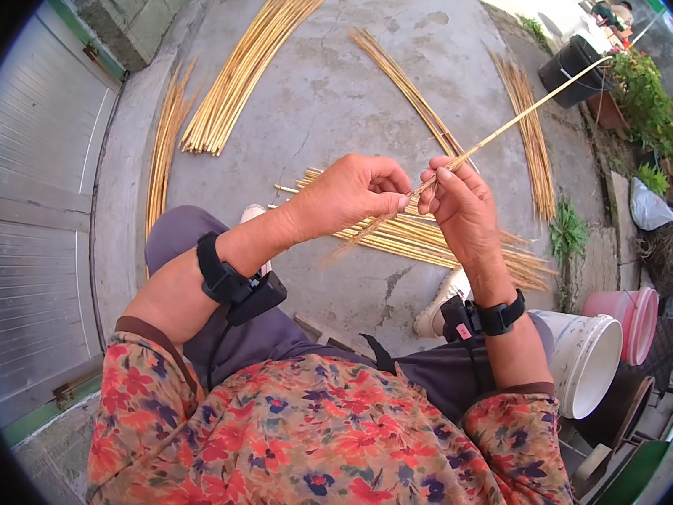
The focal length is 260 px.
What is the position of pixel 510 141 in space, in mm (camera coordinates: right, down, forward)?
(643, -418, 740)

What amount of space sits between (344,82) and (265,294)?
75.0cm

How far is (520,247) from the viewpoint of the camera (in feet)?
2.411

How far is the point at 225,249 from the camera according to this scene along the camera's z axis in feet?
0.692

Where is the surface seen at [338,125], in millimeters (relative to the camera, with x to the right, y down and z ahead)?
(3, -375, 705)

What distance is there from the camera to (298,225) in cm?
21.5

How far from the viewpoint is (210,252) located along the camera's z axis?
0.701ft

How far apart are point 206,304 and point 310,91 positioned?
2.402ft

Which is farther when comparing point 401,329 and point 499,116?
point 499,116

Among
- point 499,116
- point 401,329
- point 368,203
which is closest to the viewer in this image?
point 368,203

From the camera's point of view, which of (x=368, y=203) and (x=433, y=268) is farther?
(x=433, y=268)

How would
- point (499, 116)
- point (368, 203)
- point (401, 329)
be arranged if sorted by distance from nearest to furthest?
point (368, 203) < point (401, 329) < point (499, 116)

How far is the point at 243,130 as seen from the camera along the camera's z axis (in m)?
0.693

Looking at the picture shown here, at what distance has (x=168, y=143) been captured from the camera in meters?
0.643

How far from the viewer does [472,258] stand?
25.1cm

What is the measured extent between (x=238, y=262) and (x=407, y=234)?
57.7cm

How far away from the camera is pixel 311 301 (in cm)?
69.4

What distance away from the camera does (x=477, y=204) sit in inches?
9.08

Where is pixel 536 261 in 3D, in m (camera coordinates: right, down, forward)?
(0.734, 0.034, 0.744)

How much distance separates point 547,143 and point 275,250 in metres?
1.218

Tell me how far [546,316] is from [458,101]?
0.808m

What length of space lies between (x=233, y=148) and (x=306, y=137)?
22.2 cm
